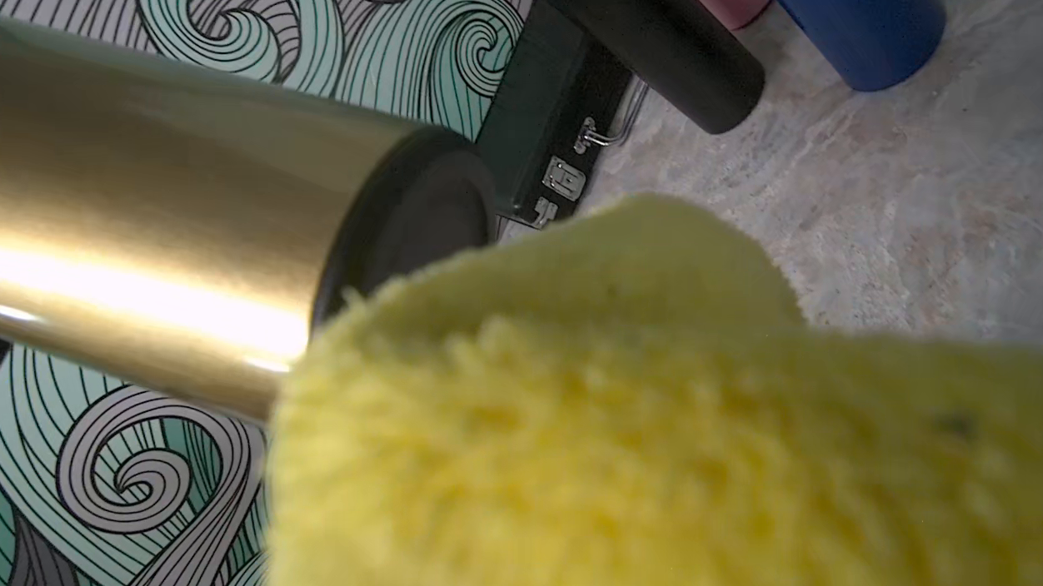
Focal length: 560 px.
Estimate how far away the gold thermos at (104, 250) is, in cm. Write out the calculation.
Actual span: about 5.7 cm
Endpoints: (76, 361), (153, 57)
Apparent span = sqrt((153 - 76)^2 + (361 - 57)^2) = 314 px
Distance = focal length * actual span / apparent span = 560 * 5.7 / 314 = 10.2 cm
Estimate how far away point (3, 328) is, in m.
0.11
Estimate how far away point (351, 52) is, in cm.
64.8
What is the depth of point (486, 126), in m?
0.71
